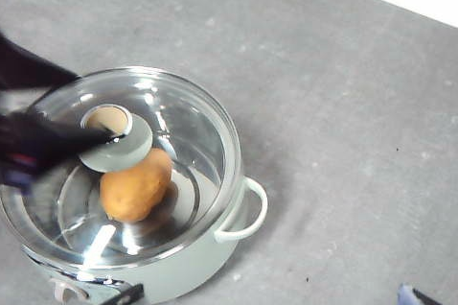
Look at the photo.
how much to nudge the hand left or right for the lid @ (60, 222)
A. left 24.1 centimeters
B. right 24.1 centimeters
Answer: A
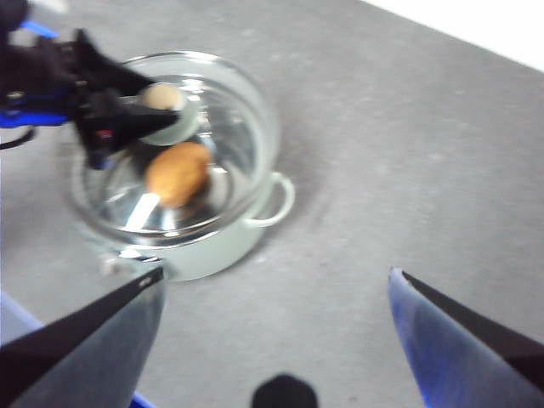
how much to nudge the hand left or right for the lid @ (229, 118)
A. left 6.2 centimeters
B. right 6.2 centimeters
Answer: A
